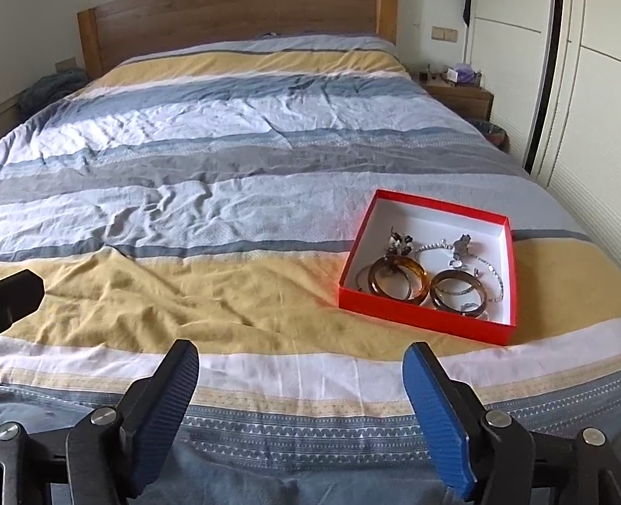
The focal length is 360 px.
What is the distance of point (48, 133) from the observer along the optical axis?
982 millimetres

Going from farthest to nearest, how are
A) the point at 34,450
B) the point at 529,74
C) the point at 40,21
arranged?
the point at 40,21 > the point at 529,74 > the point at 34,450

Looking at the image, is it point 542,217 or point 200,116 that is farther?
point 200,116

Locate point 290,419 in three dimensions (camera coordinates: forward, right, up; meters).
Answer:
(0.286, -0.017, -0.145)

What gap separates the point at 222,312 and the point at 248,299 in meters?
0.036

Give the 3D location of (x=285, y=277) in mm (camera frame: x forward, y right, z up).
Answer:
(436, -30, -31)

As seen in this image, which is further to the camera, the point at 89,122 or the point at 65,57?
the point at 65,57

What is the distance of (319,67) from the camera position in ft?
4.673

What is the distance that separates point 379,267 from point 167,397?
372 mm

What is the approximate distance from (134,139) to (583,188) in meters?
1.581

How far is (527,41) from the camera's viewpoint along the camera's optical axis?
1242mm

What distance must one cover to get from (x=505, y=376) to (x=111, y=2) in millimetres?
2376

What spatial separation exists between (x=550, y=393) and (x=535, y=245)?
259 mm

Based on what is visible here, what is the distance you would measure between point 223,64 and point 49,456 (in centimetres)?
166.0

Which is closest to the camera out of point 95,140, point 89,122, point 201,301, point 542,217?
point 201,301

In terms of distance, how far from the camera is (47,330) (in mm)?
350

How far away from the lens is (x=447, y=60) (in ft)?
6.228

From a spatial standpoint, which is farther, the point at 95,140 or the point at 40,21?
the point at 40,21

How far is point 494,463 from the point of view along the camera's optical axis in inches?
2.44

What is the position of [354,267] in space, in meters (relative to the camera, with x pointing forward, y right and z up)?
(0.445, 0.055, -0.018)

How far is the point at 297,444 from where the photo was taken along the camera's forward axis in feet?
0.895

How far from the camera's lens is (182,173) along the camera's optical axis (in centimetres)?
65.9

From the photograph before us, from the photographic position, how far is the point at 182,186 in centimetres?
61.4
